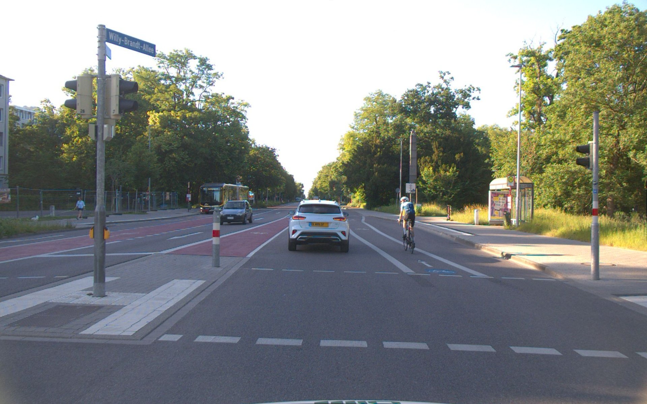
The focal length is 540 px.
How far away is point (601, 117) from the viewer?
43.1 m

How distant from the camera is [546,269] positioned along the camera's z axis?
1323 cm

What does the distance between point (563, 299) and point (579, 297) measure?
37 cm

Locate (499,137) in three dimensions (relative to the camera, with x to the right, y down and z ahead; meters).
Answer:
(17.38, -5.91, 55.46)

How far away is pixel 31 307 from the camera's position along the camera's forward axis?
734 centimetres

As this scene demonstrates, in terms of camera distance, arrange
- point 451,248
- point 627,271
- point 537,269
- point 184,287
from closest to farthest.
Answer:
point 184,287 < point 627,271 < point 537,269 < point 451,248

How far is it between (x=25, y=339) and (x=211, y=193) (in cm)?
5361

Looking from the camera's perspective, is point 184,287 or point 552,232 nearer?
point 184,287

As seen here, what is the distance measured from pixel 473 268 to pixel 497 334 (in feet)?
22.3

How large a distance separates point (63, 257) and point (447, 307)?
10.8 m

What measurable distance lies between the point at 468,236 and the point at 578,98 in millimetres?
23197

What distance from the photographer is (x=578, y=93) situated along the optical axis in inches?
1613

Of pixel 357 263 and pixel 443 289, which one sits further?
pixel 357 263

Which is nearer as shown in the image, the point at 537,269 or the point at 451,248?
the point at 537,269

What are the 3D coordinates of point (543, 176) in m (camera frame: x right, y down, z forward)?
(18.03, -1.81, 45.63)

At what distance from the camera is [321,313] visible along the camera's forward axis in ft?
24.1

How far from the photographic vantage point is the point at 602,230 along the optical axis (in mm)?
20768

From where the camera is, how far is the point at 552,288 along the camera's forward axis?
990cm

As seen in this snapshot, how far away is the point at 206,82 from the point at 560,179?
169 ft

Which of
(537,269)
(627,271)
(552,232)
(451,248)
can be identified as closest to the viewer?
(627,271)

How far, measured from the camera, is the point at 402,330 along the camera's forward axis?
21.4ft

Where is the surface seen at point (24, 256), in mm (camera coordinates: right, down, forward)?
(-8312, 1510, 14877)

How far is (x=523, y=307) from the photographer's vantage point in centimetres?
824
